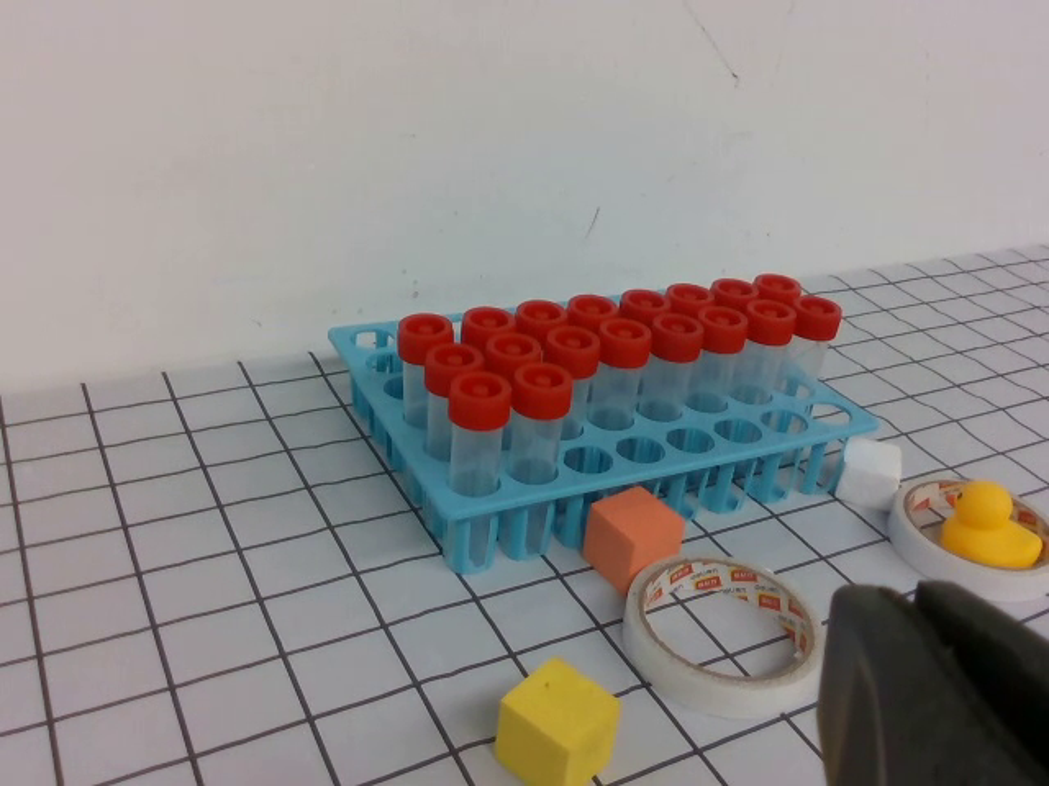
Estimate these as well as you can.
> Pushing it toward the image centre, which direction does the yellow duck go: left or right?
left
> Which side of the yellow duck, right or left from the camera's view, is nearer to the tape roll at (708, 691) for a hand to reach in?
left
